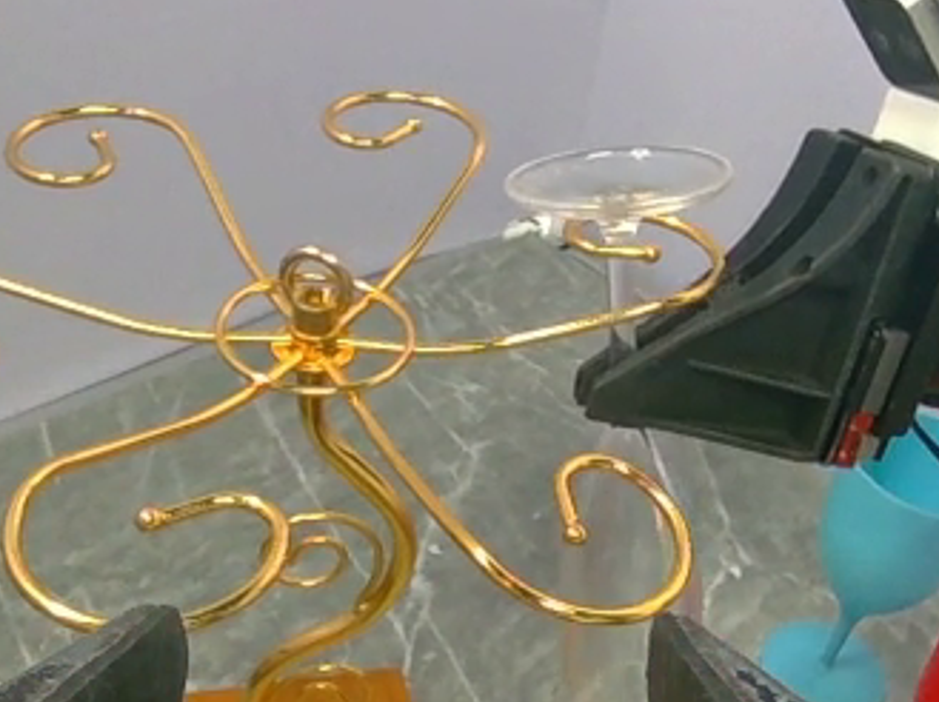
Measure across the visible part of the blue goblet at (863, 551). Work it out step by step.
Real size: about 6.3 cm
Endpoints: (822, 526), (932, 593)
Apparent size = sqrt((932 - 822)^2 + (593 - 526)^2) = 129 px
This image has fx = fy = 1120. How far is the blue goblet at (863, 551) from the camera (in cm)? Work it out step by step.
Distance = focal length * real size / apparent size = 1120 * 6.3 / 129 = 54.7 cm
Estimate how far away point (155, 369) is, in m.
0.815
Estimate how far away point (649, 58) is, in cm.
91.9
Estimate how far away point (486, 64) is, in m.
0.884
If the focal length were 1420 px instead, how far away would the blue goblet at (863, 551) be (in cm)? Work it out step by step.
Distance = focal length * real size / apparent size = 1420 * 6.3 / 129 = 69.3 cm
